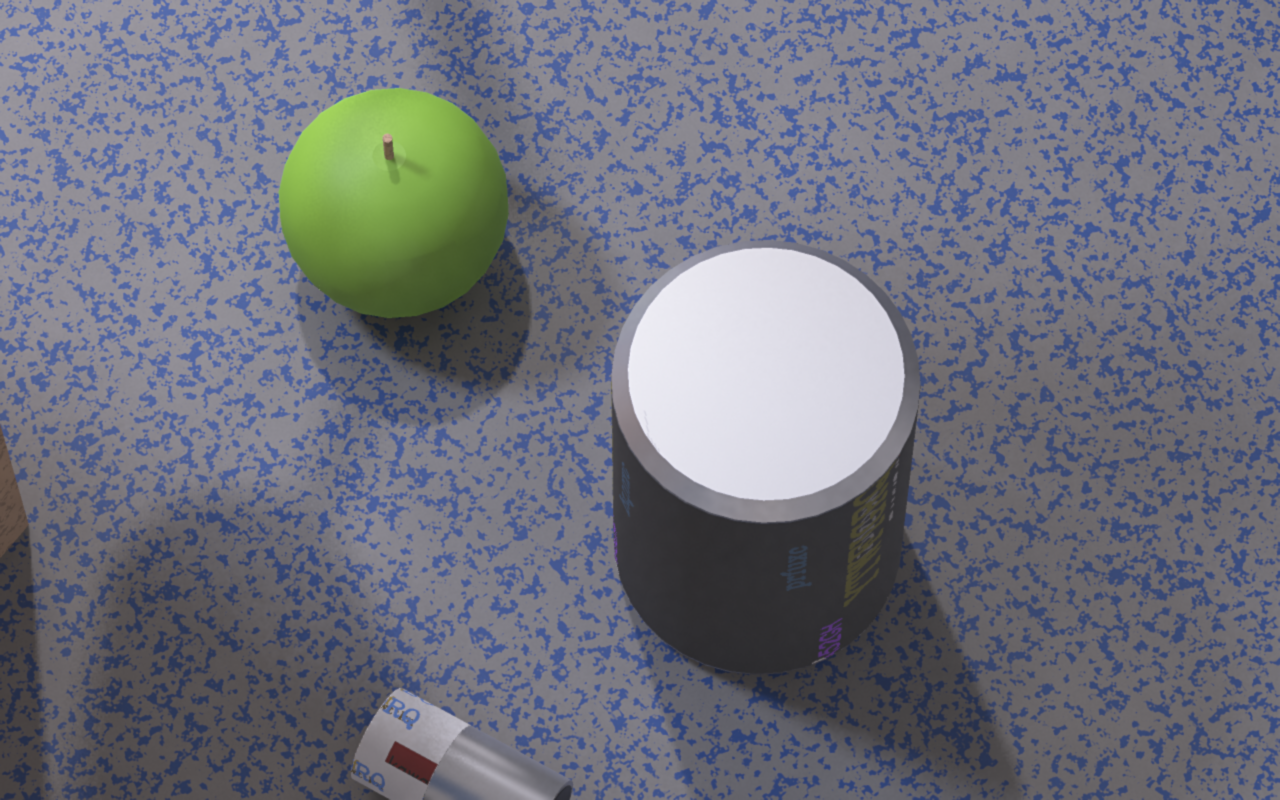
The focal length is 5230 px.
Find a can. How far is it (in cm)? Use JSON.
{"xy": [761, 454], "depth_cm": 124.0}
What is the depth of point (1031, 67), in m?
1.405
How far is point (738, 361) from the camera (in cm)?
125.0
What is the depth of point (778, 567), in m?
1.264
